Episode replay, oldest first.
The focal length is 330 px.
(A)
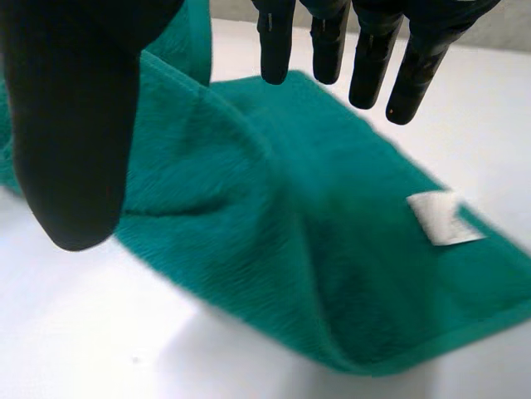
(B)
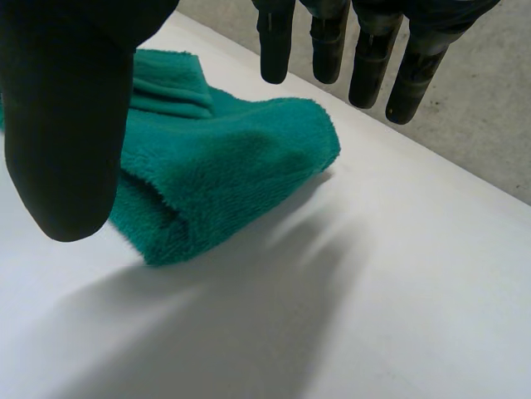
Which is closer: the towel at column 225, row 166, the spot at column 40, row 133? The spot at column 40, row 133.
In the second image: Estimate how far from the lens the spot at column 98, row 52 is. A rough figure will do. Approximately 6 centimetres.
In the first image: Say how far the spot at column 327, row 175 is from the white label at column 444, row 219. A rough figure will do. Approximately 9 centimetres.
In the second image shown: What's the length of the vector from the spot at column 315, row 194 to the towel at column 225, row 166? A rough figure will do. Approximately 11 centimetres.
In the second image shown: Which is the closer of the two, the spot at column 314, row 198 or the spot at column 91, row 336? The spot at column 91, row 336.
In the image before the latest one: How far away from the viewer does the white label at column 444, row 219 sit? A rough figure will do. Approximately 23 centimetres.
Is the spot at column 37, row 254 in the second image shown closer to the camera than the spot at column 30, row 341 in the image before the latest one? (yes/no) Yes.
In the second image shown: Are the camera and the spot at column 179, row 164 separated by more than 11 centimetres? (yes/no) Yes.
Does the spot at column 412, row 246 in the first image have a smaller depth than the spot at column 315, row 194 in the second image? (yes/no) Yes.
